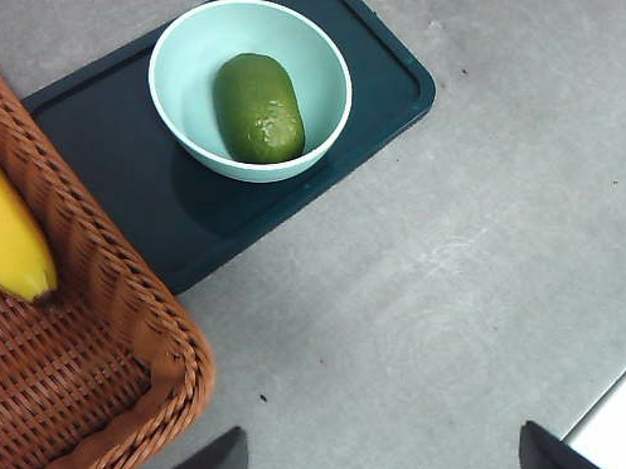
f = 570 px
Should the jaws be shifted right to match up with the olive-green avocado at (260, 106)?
no
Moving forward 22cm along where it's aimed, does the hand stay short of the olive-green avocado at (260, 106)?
yes
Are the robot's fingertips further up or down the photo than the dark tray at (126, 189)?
down
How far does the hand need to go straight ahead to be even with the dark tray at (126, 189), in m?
0.273m
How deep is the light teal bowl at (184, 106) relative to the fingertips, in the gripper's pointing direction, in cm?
29.2cm
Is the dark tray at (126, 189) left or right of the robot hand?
left
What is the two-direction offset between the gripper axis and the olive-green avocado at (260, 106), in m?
0.081m to the left; 0.061m up
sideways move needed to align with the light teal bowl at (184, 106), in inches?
5.2in to the left
